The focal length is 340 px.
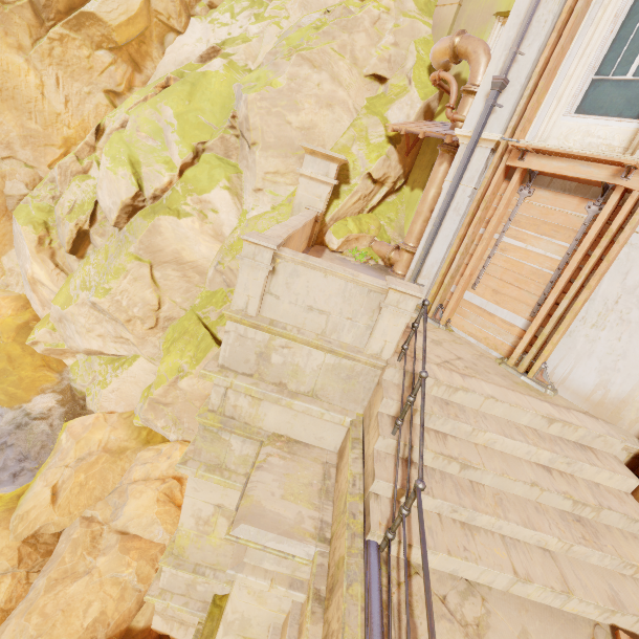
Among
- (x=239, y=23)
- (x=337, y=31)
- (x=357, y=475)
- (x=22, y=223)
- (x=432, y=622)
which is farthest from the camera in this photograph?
(x=22, y=223)

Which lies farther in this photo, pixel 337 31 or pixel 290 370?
pixel 337 31

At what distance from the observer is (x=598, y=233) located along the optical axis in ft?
17.2

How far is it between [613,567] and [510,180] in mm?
5910

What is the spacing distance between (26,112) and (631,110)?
1740 cm

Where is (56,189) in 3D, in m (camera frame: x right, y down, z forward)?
(-10.52, -5.22, 13.32)

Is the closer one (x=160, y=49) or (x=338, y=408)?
(x=338, y=408)

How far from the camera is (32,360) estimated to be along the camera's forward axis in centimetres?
1401

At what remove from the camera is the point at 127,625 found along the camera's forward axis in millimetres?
7844

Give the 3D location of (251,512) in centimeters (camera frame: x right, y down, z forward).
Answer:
(-87, 247, 431)

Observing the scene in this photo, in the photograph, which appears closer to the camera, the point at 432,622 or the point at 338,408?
the point at 432,622

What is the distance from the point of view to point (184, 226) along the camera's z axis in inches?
437

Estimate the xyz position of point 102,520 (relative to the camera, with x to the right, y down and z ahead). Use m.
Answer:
(-6.03, 5.56, 9.32)

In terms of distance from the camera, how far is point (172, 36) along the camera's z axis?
12317 mm

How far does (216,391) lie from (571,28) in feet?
26.5

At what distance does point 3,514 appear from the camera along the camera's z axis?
353 inches

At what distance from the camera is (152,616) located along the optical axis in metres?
8.19

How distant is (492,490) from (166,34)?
1689cm

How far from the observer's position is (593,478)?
4530 millimetres

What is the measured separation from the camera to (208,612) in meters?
6.96

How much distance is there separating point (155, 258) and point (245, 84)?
635 centimetres

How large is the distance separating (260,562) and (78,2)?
54.7ft

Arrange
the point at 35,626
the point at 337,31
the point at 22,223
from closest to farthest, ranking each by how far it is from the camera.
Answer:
the point at 35,626
the point at 337,31
the point at 22,223
